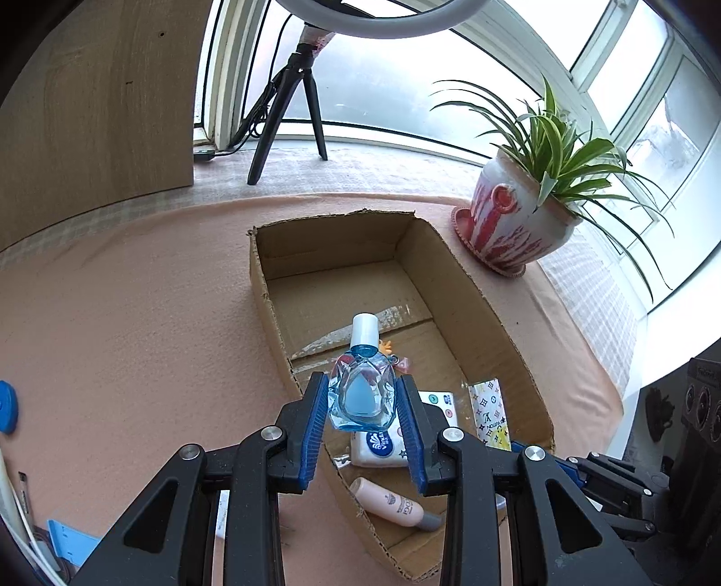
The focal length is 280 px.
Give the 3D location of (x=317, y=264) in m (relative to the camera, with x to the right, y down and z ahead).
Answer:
(-0.039, -0.036, 0.236)

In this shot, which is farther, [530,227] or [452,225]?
[452,225]

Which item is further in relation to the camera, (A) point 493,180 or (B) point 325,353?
(A) point 493,180

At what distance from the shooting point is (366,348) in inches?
4.80

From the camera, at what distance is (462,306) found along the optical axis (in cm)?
23.1

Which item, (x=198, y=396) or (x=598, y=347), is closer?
(x=198, y=396)

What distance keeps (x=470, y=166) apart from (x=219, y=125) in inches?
22.01

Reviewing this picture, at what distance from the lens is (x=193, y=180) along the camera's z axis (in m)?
0.260

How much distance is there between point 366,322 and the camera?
0.424ft

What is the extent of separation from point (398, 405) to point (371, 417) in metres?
0.013

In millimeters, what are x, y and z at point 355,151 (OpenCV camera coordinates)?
(-11, -262, 418)

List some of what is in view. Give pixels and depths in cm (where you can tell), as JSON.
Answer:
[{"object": "pink tube", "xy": [390, 503], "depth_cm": 13.2}, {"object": "pink-covered table", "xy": [135, 316], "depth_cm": 16.2}, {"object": "small blue bottle", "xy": [362, 392], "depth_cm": 10.8}, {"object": "potted plant", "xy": [523, 221], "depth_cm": 25.8}, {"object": "cardboard box", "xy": [473, 280]}]

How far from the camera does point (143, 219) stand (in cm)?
20.9

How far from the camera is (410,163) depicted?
18.00 inches

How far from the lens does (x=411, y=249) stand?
0.857 feet

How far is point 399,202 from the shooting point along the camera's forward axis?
13.83 inches

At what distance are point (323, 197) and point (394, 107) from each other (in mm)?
369

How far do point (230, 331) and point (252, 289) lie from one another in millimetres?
39
